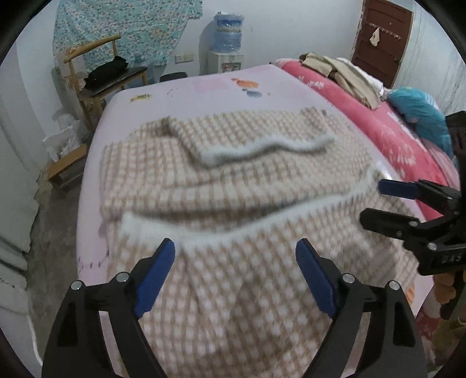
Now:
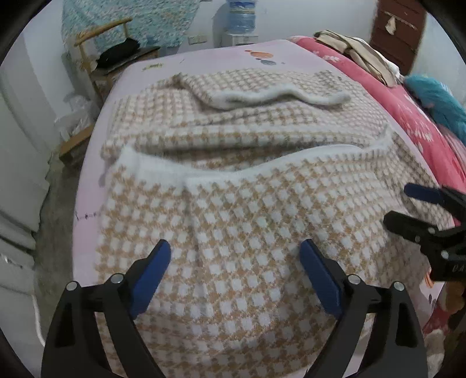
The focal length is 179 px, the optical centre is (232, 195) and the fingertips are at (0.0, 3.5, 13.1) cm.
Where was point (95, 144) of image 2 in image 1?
[89, 190]
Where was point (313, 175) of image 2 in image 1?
[294, 235]
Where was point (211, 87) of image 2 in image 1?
[200, 138]
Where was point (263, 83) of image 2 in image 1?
[249, 133]
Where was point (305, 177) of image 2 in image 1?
[287, 238]
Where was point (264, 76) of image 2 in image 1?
[251, 123]
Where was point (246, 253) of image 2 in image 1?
[238, 304]
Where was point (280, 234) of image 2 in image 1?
[265, 288]
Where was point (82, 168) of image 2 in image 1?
[79, 215]
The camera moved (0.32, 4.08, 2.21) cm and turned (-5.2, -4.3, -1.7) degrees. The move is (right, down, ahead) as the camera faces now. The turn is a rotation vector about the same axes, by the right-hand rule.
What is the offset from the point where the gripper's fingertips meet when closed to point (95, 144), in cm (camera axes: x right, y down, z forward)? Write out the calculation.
Same point in image 1: (89, 190)
Lens distortion: too large to triangulate
Depth ≈ 20.2 cm
Right of the camera ≈ -20.5 cm
Down from the camera ≈ -7.6 cm
From the fingertips = (right, down, depth) − fingertips = (-20.5, -7.6, 20.2) − (0.0, 3.5, 13.1) = (-20.5, -11.1, 7.1) cm
Between the fingers? no
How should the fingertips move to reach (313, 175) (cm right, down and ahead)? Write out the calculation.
Same point in image 1: (294, 235)
Lens distortion: too large to triangulate
Depth ≈ 12.9 cm
Right of the camera ≈ 6.3 cm
Down from the camera ≈ -1.6 cm
From the fingertips = (right, down, depth) − fingertips = (6.3, -1.6, 12.9) − (0.0, 3.5, 13.1) = (6.3, -5.1, -0.2) cm
Between the fingers? no
